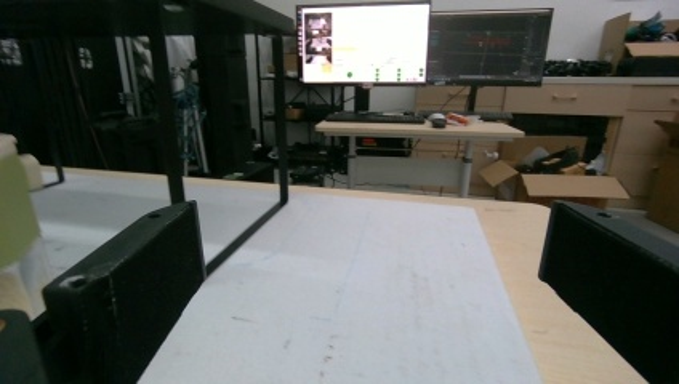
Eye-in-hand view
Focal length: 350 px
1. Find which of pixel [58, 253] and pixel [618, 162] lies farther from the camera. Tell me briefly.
The more distant is pixel [618, 162].
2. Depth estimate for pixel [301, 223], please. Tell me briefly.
I'd say 0.39m.
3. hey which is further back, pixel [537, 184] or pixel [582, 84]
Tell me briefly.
Pixel [582, 84] is further away.
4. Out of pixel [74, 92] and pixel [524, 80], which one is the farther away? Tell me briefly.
I think pixel [524, 80].
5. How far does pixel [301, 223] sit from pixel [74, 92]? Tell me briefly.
roughly 1.30m
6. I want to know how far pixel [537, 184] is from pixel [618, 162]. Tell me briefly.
Approximately 0.87m.
